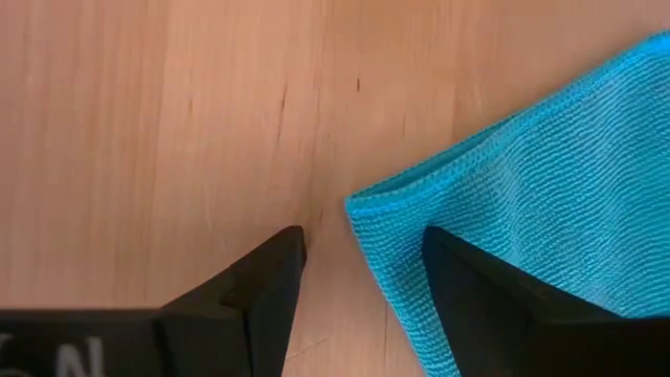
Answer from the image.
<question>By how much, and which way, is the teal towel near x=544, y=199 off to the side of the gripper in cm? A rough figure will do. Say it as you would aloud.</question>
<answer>Six centimetres right</answer>
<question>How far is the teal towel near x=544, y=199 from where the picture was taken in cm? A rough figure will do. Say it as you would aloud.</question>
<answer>Eleven centimetres</answer>
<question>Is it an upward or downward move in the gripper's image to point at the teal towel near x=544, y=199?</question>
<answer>Up</answer>
